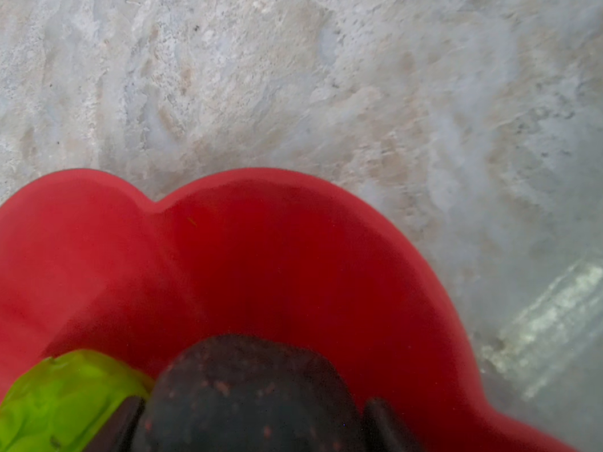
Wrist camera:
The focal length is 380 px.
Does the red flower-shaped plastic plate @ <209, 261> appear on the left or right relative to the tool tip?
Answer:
left
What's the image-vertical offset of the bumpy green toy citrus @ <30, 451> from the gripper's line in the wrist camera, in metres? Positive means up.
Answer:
-0.008
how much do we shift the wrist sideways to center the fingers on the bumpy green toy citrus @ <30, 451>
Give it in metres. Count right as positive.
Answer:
-0.058
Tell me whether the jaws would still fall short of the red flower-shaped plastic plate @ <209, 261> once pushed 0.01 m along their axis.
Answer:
yes
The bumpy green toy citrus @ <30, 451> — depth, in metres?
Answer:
0.097
